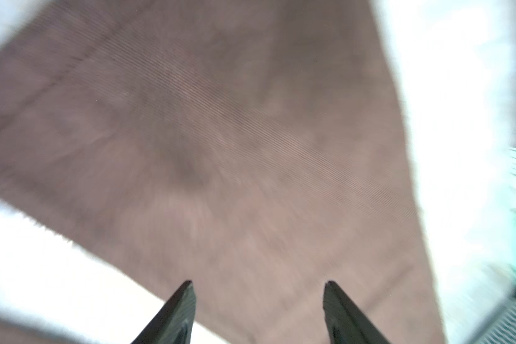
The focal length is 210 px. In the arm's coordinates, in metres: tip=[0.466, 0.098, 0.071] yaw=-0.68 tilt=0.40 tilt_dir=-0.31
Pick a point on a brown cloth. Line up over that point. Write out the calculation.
Brown cloth: at (183, 118)
Spot straight below the gripper: (227, 226)
Gap right in the image: about -0.021 m
Gap up in the image: about 0.067 m
Image right, in the arm's axes = (cos(yaw), sin(yaw)) = (cos(-0.68), sin(-0.68)) = (0.778, -0.629)
Image up, in the arm's axes = (-sin(yaw), cos(yaw)) = (0.629, 0.778)
Move = gap right * image right + gap up * image up = -0.021 * (0.778, -0.629) + 0.067 * (0.629, 0.778) = (0.026, 0.065) m
Goal = tip + move = (0.466, 0.098) + (0.026, 0.065) = (0.492, 0.163) m
Length of the move = sqrt(0.026^2 + 0.065^2) = 0.070 m
Already lined up (within 0.02 m)? 0.070 >= 0.02, so no
